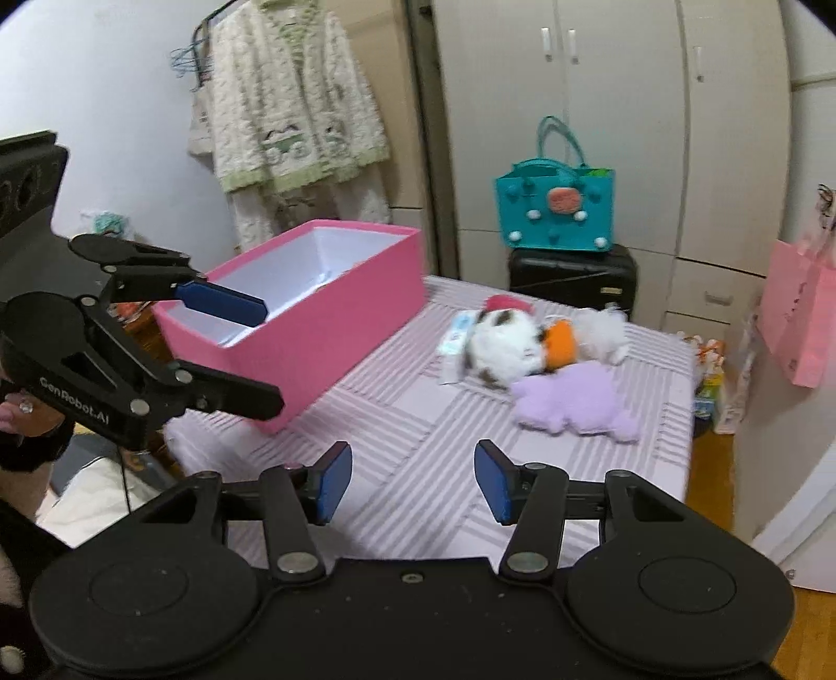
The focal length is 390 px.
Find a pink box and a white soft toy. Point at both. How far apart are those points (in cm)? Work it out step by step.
Pink box: pixel (338, 286), depth ≈ 37.7 cm
White soft toy: pixel (506, 350), depth ≈ 34.9 cm
Difference in the image plane ≈ 17.2 cm
Depth difference = 37.7 − 34.9 = 2.8 cm
Distance = √(difference in the image plane² + depth difference²) = √(17.2² + 2.8²) = 17.4 cm
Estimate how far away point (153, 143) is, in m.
1.076
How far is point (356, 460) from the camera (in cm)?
33.2
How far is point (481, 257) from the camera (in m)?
1.220
